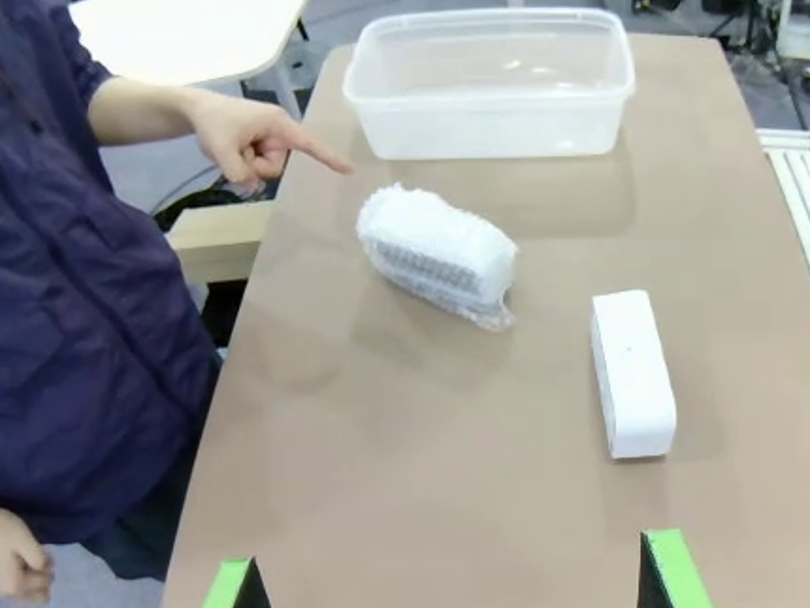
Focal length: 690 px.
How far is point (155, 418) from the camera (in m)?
0.669
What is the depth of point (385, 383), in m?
0.625
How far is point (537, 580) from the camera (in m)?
0.508
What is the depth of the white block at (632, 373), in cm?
57.8
